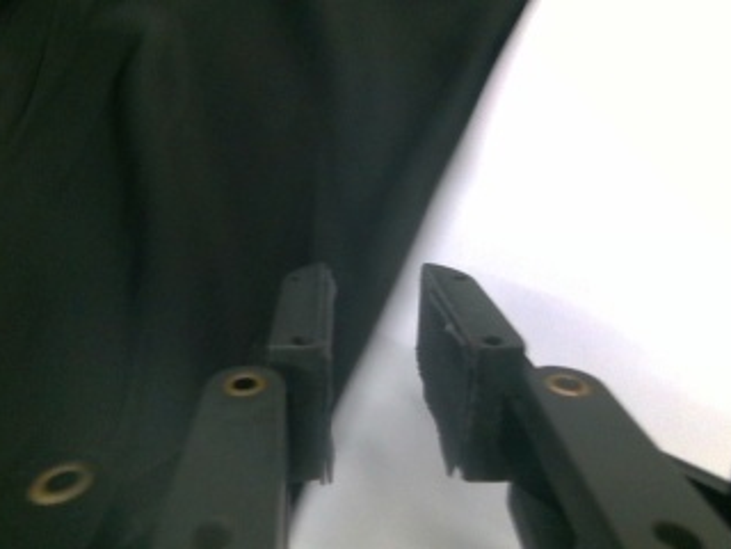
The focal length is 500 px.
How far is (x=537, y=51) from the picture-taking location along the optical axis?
198 mm

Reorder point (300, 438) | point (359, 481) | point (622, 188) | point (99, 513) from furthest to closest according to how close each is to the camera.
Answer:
1. point (622, 188)
2. point (359, 481)
3. point (300, 438)
4. point (99, 513)

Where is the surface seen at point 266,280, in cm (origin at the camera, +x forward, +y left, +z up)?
(15.2, 3.1, -0.2)

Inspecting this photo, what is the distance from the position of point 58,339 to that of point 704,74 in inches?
9.35

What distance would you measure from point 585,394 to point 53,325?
0.148 m

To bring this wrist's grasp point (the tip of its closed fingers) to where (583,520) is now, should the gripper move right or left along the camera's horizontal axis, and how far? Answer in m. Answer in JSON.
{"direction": "right", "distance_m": 0.022}

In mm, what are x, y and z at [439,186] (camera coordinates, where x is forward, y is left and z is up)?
(161, -23, 28)

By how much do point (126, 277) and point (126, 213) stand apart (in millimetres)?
24

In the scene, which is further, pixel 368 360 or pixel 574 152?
pixel 574 152

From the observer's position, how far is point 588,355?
140mm

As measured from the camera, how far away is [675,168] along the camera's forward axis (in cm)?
16.8

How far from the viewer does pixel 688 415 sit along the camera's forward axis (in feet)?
0.428

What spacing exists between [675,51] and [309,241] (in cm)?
15.6

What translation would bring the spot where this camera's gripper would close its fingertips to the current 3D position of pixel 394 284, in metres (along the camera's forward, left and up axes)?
(0.028, -0.007, 0.004)

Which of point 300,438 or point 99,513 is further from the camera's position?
point 300,438

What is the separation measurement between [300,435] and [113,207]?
0.128 metres

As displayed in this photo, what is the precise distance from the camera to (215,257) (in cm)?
15.6

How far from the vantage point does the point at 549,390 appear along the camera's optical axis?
2.69 inches

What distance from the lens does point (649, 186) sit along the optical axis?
0.540 feet

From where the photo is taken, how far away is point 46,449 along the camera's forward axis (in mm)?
125

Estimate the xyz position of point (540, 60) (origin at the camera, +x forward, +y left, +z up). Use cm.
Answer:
(19.6, -6.7, 8.2)

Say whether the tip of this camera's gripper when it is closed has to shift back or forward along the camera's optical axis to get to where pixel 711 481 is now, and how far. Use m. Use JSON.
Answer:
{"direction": "back", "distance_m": 0.050}

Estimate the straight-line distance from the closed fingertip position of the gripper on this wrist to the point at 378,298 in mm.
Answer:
26

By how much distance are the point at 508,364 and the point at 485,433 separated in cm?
1.1

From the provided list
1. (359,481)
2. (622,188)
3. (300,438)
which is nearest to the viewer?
(300,438)

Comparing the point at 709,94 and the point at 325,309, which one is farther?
the point at 709,94

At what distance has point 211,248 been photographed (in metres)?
0.158
